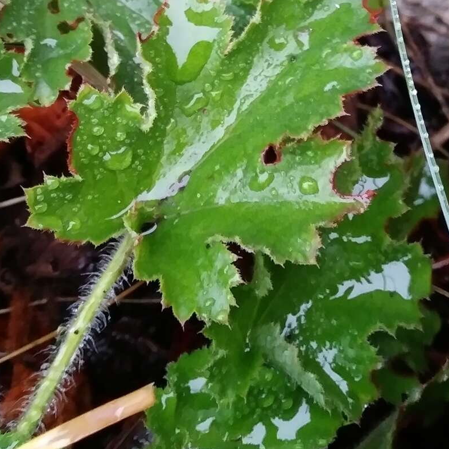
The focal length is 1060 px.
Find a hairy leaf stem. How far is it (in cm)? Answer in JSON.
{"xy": [75, 336], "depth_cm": 15.4}
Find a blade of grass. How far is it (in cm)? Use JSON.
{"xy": [443, 193], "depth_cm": 15.1}
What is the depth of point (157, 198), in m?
0.16
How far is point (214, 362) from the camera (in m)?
0.15
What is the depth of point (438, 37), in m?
0.22
